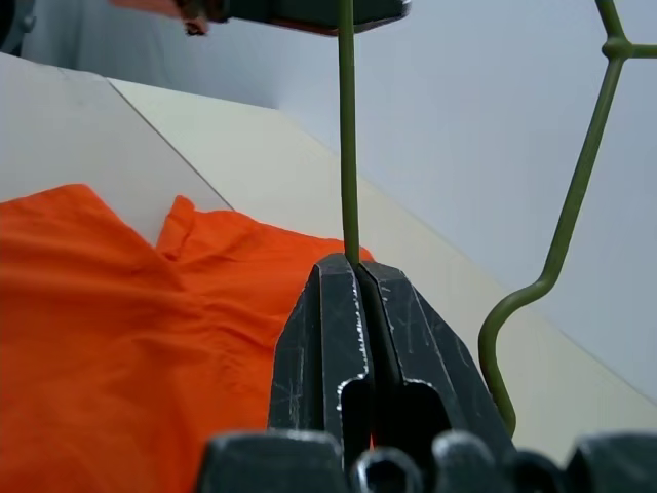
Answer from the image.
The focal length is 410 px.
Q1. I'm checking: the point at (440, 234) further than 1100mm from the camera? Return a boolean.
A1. False

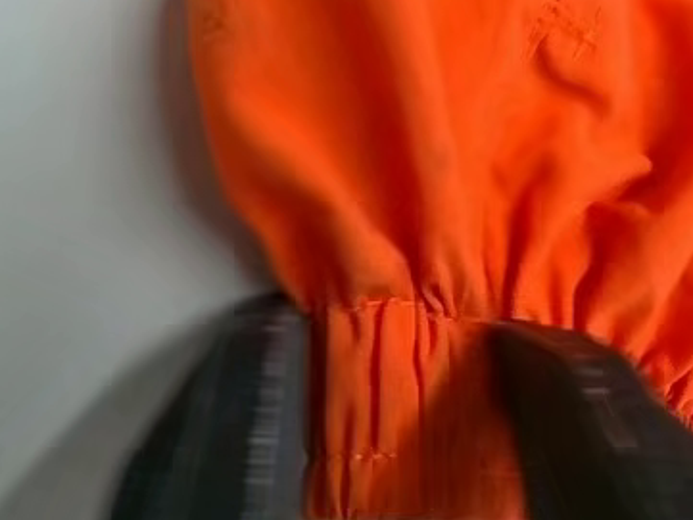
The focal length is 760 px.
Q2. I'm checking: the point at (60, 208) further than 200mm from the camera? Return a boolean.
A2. False

